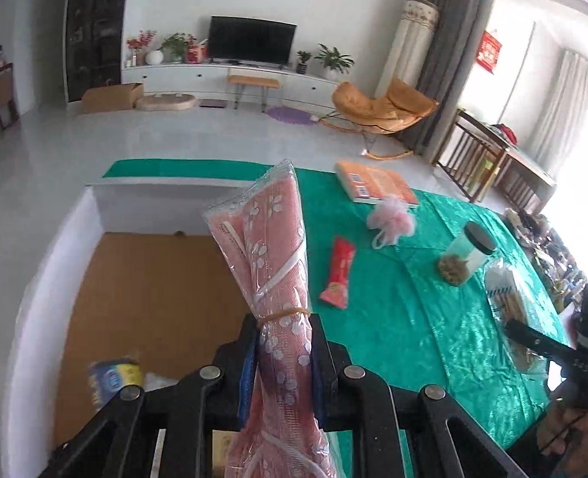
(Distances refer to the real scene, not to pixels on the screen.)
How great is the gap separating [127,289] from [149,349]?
0.099 m

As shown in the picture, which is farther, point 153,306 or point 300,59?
point 300,59

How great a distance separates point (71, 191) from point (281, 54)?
225.3 centimetres

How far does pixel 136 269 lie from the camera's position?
0.341 m

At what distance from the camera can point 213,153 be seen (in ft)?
5.405

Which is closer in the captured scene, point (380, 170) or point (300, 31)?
point (380, 170)

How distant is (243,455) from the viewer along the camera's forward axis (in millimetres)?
87

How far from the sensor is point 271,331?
0.102 m

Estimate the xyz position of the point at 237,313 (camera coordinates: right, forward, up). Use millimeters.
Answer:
(-74, 336, -98)

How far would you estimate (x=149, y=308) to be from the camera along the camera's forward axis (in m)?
0.306

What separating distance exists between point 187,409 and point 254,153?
5.914ft

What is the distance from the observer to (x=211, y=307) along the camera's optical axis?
1.092ft

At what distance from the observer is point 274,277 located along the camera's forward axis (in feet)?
0.360

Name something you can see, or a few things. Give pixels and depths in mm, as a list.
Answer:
- open cardboard box (140, 286): 324 mm

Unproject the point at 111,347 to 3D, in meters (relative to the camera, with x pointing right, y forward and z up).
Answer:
(-0.226, 0.252, -0.133)

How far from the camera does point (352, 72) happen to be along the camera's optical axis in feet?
7.918

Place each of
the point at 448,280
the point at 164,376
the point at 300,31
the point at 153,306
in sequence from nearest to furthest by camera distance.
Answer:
1. the point at 164,376
2. the point at 153,306
3. the point at 448,280
4. the point at 300,31

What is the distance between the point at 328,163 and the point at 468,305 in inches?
59.35
